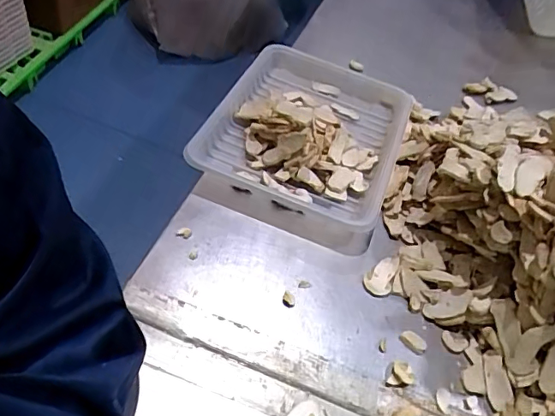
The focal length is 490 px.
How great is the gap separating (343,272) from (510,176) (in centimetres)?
17.2

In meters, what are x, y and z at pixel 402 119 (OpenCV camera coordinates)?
(0.155, -0.109, 0.606)

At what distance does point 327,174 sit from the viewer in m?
0.53

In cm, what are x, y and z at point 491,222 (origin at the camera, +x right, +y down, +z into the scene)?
(18.9, 1.3, 43.4)

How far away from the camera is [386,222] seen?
524 millimetres

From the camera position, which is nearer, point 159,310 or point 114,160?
point 159,310

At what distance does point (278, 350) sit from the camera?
41.1 centimetres

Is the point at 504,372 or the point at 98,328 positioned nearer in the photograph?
the point at 98,328

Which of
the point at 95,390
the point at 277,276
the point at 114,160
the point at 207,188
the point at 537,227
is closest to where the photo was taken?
the point at 95,390

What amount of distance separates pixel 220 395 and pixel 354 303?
0.487 ft

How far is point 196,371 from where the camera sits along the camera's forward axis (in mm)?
387

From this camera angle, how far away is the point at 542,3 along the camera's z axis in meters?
0.86

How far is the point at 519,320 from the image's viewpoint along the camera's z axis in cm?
41.9

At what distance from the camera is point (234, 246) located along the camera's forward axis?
470 mm

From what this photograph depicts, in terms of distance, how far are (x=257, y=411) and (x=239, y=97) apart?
1.204 ft

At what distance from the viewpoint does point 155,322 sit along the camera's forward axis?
407 millimetres

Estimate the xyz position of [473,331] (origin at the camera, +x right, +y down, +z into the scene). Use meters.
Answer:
(0.180, 0.114, 0.451)

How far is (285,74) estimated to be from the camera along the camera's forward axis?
0.66 metres

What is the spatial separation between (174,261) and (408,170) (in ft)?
0.90

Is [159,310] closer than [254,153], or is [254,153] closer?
[159,310]

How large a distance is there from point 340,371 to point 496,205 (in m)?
0.20

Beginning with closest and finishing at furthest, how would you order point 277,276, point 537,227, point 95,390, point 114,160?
1. point 95,390
2. point 537,227
3. point 277,276
4. point 114,160

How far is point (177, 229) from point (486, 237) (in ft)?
0.93
